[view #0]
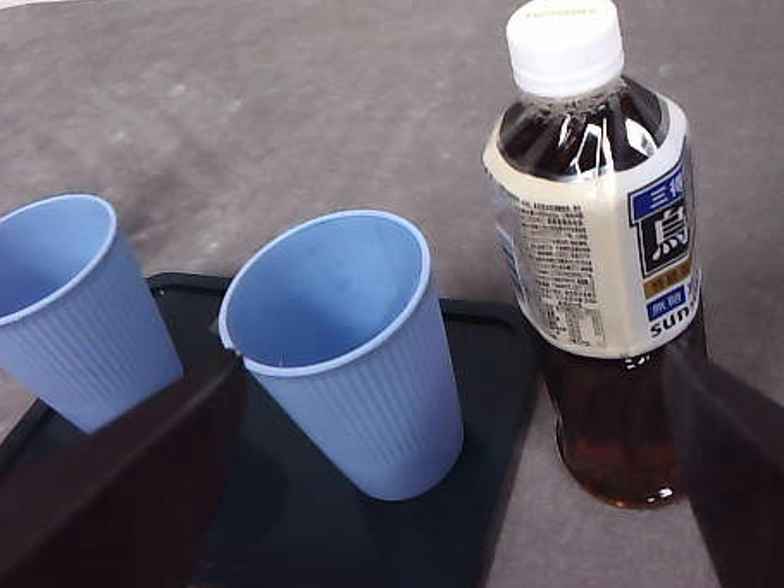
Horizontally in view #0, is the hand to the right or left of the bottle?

left

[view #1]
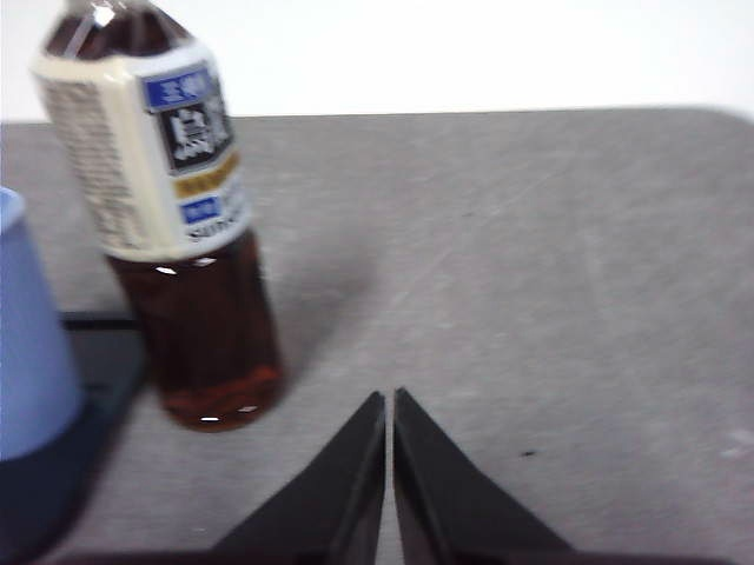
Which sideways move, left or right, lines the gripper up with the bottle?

left

